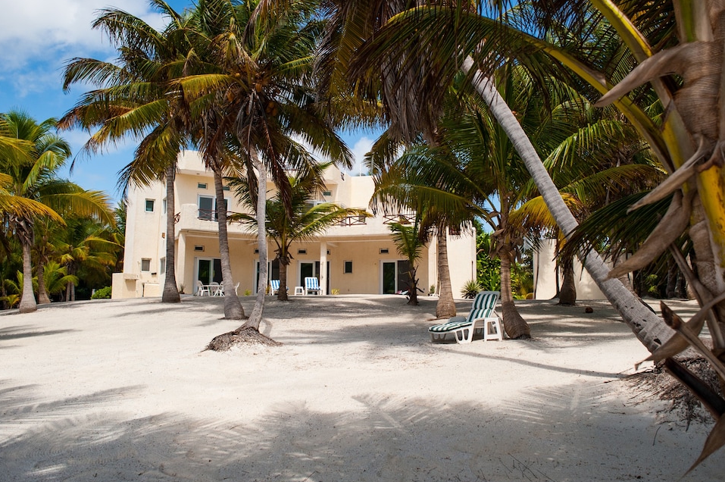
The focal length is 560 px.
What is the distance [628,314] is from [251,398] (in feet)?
13.3

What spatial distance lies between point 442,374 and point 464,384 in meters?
0.66

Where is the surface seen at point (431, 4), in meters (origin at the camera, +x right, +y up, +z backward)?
(0.42, 1.44, -3.36)

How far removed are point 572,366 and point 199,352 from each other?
19.3ft

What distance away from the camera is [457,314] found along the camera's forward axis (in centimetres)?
1441

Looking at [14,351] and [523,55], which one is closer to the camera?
[523,55]

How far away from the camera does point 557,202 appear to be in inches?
227

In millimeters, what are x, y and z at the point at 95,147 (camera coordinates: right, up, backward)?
(-7280, 2557, -15447)

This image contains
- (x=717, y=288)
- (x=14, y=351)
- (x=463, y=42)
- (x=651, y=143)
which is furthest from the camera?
(x=14, y=351)

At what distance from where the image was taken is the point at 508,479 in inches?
159

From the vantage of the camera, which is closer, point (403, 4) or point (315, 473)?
point (315, 473)

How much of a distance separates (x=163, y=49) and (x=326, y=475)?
13.4 metres

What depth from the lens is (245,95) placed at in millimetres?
12478

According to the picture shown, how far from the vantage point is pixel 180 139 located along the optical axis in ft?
46.7

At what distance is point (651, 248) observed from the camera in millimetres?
2223

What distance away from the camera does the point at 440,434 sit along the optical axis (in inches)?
197

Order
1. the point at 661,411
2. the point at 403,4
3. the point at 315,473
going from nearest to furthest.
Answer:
1. the point at 315,473
2. the point at 661,411
3. the point at 403,4

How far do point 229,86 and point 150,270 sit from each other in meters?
20.8

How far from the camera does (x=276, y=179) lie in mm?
12704

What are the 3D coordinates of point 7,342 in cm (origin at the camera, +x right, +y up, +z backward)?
(-693, -198, -1123)

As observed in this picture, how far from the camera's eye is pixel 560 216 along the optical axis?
572 centimetres

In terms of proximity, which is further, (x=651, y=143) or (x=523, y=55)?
(x=523, y=55)

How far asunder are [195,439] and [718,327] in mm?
4278
